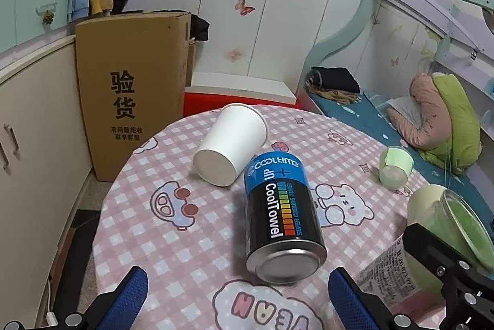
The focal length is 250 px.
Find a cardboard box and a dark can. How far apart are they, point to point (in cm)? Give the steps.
Cardboard box: at (129, 58), depth ≈ 75.3 cm
Dark can: at (285, 243), depth ≈ 16.8 cm
Gap in the image plane ≈ 72.7 cm
Depth gap = 75.3 - 16.8 = 58.5 cm
Straight-line distance = sqrt(gap in the image plane^2 + depth gap^2) = sqrt(72.7^2 + 58.5^2) = 93.3 cm
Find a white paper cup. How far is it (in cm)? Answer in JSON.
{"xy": [238, 132], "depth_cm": 26.8}
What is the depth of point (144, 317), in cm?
16.8
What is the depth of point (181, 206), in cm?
25.4
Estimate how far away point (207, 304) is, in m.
0.186
